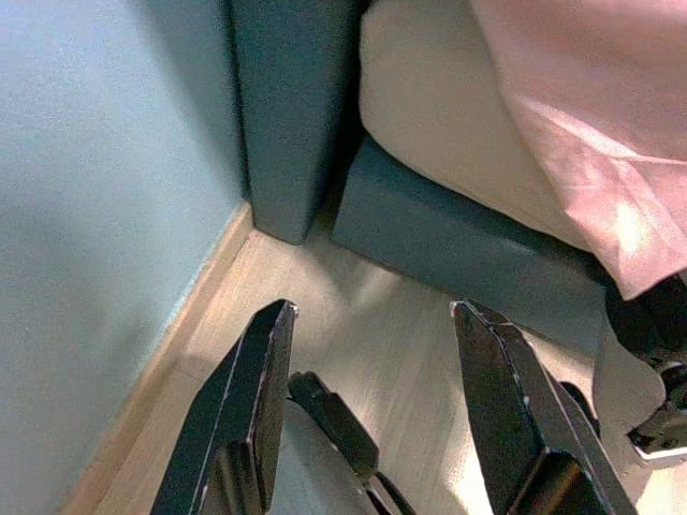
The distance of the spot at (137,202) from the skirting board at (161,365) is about 27 centimetres.
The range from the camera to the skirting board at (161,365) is 54 centimetres.
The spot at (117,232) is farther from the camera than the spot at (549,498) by 27 centimetres.
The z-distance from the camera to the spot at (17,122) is 21 centimetres.
